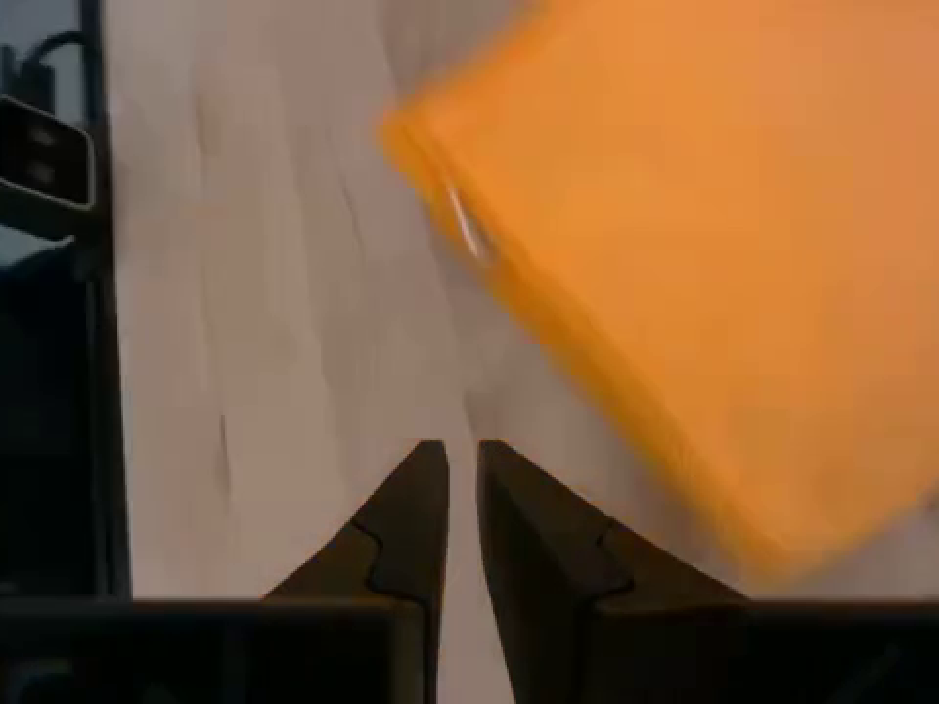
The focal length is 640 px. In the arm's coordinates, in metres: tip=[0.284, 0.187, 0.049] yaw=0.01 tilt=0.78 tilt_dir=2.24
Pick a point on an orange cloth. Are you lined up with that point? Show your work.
Orange cloth: pixel (742, 167)
Going straight down, the gripper lands at: (574, 475)
Error right in the picture: about 0.045 m
Error up in the picture: about 0.070 m
Picture right, in the arm's axes = (cos(yaw), sin(yaw)) = (cos(0.01), sin(0.01)) = (1.000, 0.010)
Picture up, in the arm's axes = (-sin(yaw), cos(yaw)) = (-0.010, 1.000)
Move = error right * picture right + error up * picture up = 0.045 * (1.000, 0.010) + 0.070 * (-0.010, 1.000) = (0.044, 0.070) m
New position = tip + move = (0.284, 0.187) + (0.044, 0.070) = (0.328, 0.257) m
Distance to move = sqrt(0.044^2 + 0.070^2) = 0.083 m
Lined up (within 0.02 m)? 0.083 >= 0.02, so no
